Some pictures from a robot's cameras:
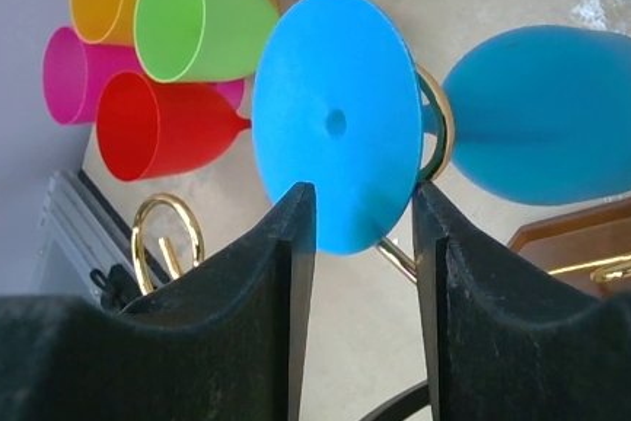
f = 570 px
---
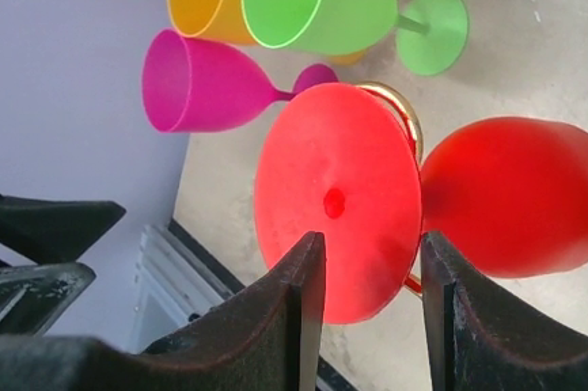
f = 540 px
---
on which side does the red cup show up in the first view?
Left.

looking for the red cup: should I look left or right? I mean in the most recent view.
Right.

